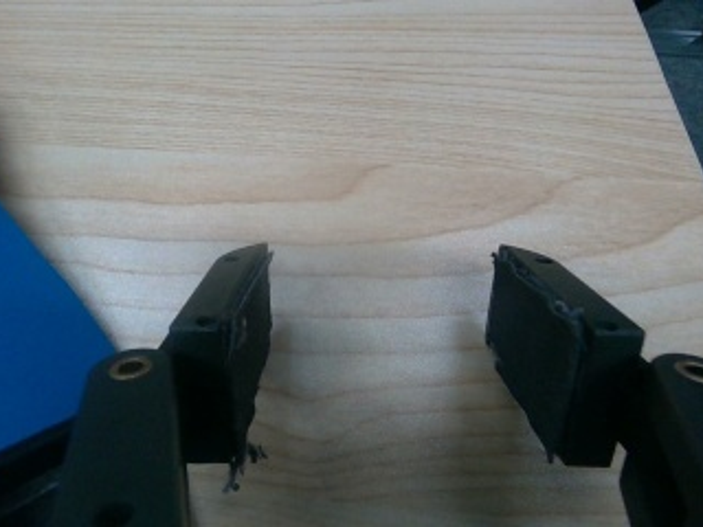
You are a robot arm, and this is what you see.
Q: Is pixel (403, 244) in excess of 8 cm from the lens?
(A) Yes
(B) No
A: (A)
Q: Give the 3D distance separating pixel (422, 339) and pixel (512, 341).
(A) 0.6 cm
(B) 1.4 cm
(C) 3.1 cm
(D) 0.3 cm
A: (C)
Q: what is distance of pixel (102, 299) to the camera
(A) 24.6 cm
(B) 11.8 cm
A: (B)
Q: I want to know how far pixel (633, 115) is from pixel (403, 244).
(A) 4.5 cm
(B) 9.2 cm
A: (B)
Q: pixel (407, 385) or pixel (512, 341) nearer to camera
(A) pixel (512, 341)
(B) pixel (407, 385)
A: (A)
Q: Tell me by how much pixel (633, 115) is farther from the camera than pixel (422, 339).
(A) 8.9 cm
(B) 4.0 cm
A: (B)
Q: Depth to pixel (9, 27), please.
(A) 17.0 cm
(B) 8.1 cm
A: (A)
